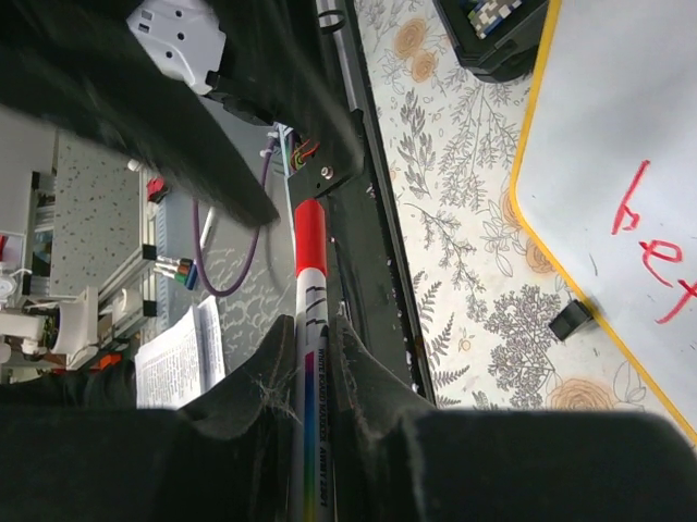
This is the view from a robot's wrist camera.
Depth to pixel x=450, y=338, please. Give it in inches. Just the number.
15.1

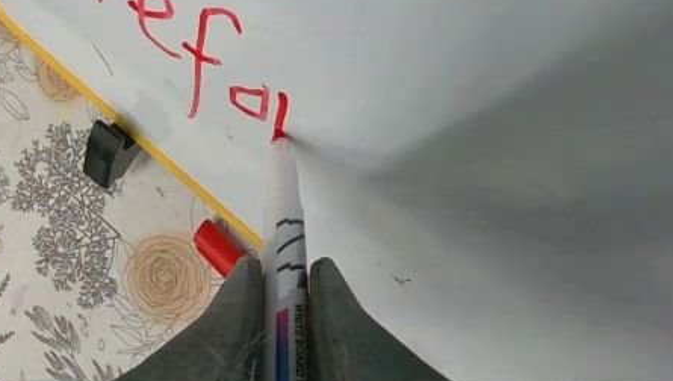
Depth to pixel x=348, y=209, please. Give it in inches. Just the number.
7.9

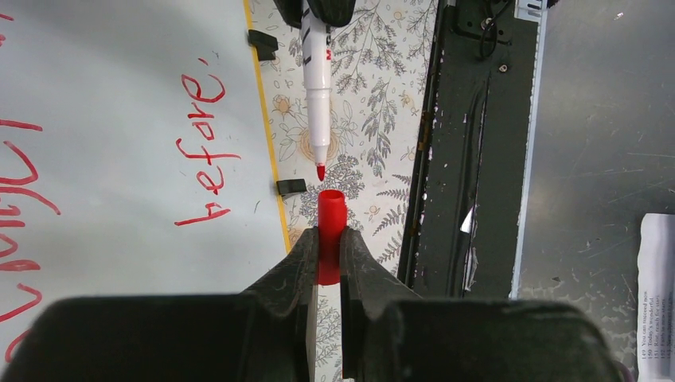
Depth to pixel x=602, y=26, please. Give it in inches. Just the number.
16.9

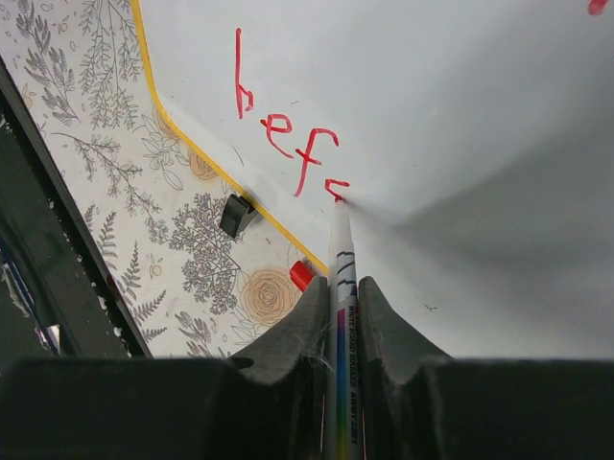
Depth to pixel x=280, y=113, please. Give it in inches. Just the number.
7.3

